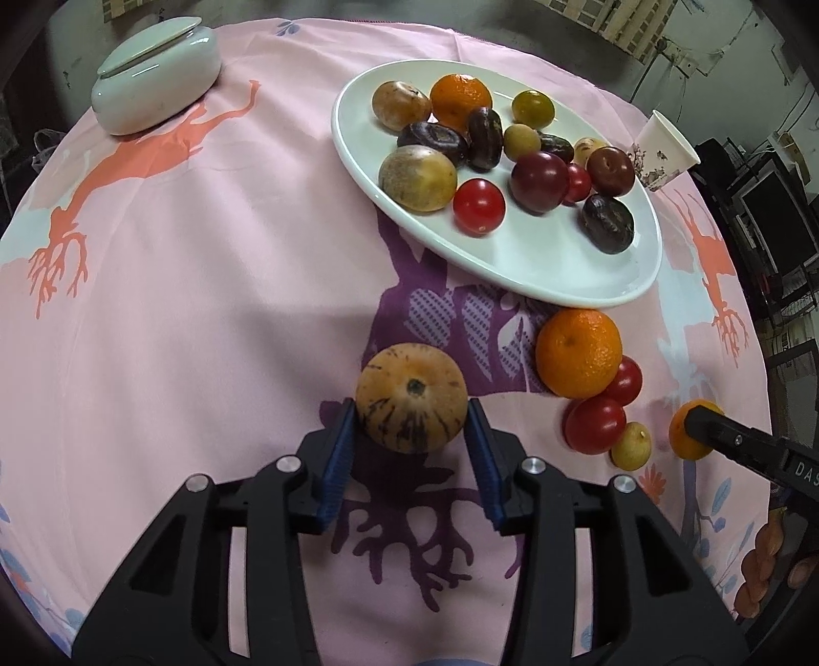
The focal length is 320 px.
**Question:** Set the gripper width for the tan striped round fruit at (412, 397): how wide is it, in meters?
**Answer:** Approximately 0.040 m

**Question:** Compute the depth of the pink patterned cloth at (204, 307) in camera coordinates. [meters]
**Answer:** Approximately 0.128 m

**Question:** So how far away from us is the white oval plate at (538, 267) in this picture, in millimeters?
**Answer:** Approximately 170 mm

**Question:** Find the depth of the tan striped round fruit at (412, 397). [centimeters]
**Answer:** Approximately 10.2 cm

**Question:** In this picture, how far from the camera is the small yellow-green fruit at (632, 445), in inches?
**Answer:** Approximately 5.1 in

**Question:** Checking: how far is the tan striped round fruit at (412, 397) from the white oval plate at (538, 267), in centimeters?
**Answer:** Approximately 11.5 cm

